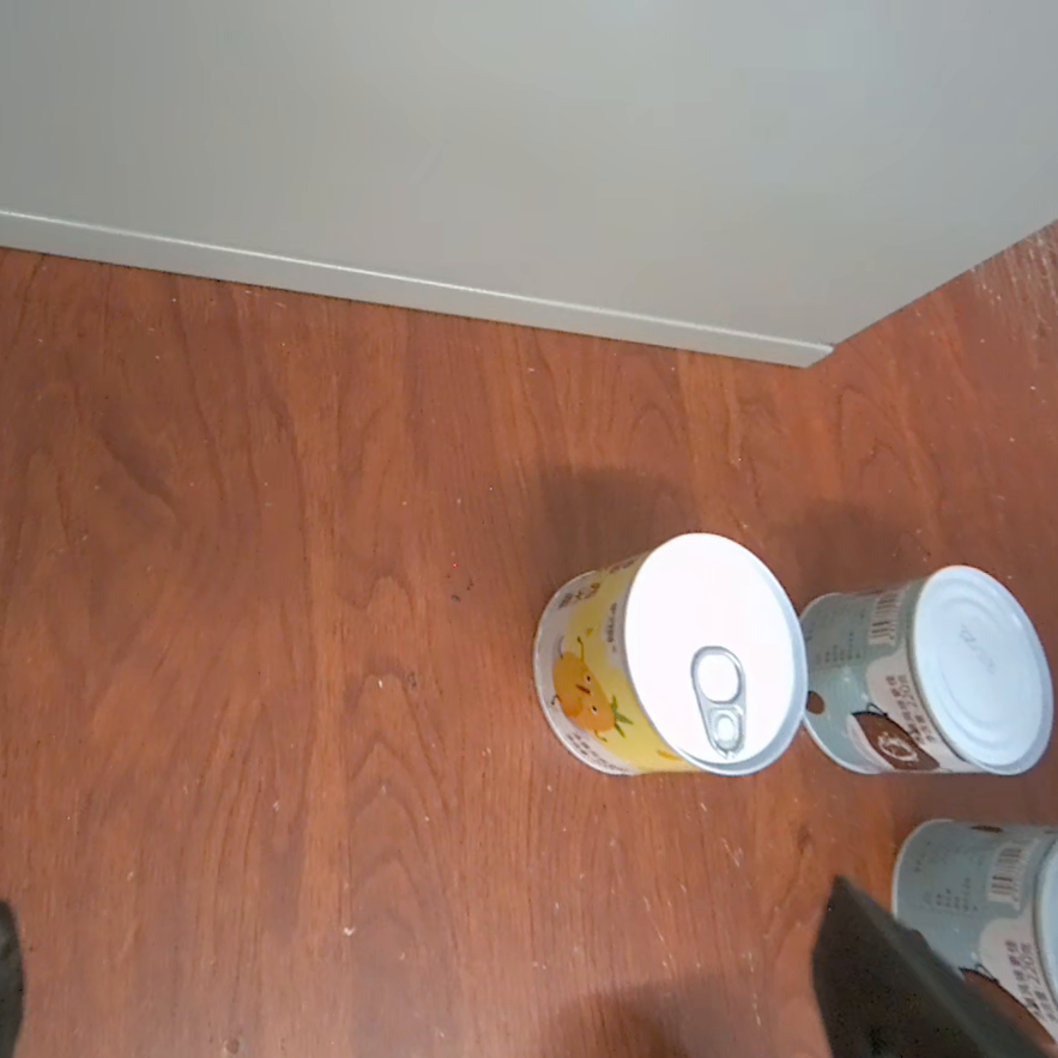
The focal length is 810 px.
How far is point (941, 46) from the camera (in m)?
0.22
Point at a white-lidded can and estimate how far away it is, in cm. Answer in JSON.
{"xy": [926, 659], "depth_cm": 30.6}
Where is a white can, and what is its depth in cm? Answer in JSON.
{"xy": [671, 639], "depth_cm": 27.0}
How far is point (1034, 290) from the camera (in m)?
0.52
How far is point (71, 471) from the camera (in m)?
0.28
